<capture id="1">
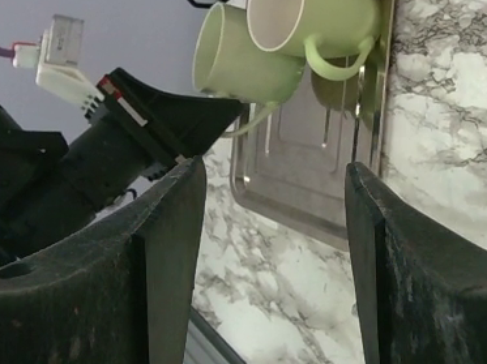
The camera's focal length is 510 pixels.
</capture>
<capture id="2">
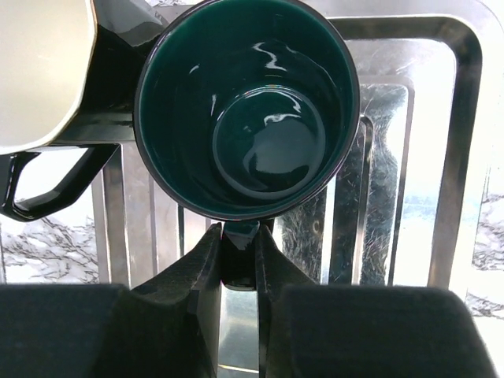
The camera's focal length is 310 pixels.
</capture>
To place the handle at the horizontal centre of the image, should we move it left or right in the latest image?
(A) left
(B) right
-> (B) right
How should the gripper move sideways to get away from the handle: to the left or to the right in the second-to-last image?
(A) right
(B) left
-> (B) left
